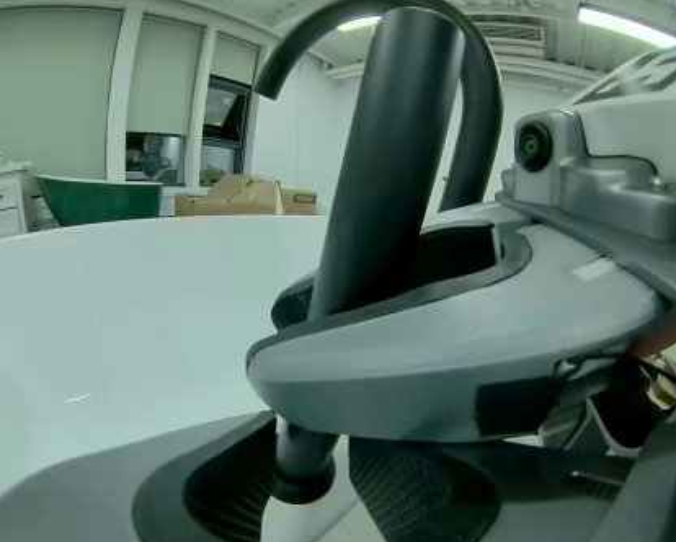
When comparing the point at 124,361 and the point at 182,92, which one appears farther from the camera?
the point at 182,92

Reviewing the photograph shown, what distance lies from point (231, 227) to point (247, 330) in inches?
15.11

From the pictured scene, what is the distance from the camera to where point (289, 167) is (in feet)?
12.88

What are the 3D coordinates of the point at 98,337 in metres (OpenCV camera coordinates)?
(-0.632, 0.165, 0.467)

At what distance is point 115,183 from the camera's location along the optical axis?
170.9cm

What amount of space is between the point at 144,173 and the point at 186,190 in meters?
0.62

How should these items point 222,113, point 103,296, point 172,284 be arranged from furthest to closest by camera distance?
point 222,113 → point 172,284 → point 103,296

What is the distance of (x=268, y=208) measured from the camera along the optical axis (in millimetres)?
2233

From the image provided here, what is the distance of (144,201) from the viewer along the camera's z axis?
2.04 meters

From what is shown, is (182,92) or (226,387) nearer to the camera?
(226,387)

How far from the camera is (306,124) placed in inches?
151.14

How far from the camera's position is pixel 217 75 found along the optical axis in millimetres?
2675

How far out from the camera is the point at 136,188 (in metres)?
1.91

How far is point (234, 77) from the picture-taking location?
2845 millimetres

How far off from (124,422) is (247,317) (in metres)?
0.55

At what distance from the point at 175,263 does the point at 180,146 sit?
3149mm

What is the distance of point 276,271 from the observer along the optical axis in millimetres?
939

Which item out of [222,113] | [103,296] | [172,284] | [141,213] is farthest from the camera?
[222,113]

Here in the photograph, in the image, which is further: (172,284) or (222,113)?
(222,113)

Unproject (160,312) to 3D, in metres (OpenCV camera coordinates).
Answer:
(-0.518, 0.115, 0.610)

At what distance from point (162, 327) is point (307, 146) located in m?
4.12

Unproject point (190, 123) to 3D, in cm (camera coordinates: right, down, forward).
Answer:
(-188.8, -200.2, 268.9)

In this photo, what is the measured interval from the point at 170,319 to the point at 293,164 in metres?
3.84
